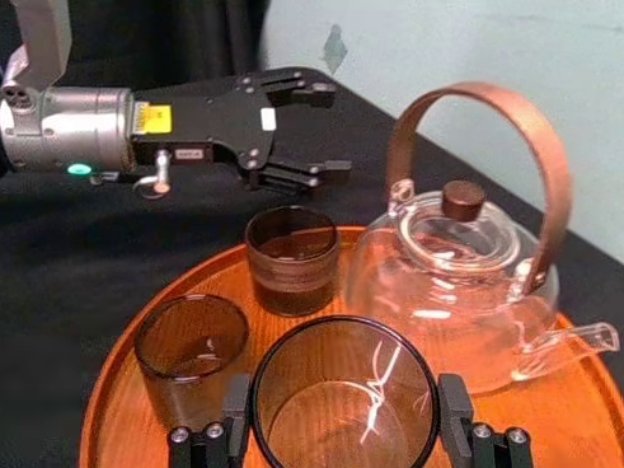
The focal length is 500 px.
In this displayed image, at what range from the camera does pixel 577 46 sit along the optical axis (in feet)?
1.42

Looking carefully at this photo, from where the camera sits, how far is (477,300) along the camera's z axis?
0.962 feet

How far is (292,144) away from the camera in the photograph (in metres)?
0.64

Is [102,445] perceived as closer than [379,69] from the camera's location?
Yes

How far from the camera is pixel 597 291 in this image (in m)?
0.41

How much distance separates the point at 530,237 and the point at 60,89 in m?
0.33

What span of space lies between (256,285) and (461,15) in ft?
1.26

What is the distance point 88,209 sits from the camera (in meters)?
0.52

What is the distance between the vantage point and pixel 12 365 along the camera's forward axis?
0.36 meters

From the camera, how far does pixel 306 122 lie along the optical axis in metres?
0.69

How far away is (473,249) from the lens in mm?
304

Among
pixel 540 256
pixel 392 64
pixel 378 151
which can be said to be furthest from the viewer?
pixel 392 64

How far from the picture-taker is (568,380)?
0.33 m

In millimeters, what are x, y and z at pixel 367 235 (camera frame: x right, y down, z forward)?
(40, 1, 353)

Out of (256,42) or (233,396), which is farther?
(256,42)

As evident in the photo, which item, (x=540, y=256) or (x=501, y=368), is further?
(x=501, y=368)

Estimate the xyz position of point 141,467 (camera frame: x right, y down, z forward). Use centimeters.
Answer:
(-9.9, 13.6, 29.0)

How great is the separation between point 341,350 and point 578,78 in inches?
14.92

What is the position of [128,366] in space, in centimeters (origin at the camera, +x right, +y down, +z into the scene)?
(-12.7, 9.3, 35.0)

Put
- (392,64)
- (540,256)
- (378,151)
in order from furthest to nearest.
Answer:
1. (392,64)
2. (378,151)
3. (540,256)

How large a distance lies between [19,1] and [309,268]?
0.750 feet

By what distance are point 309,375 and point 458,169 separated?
0.43 metres

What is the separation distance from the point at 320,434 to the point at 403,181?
204 mm
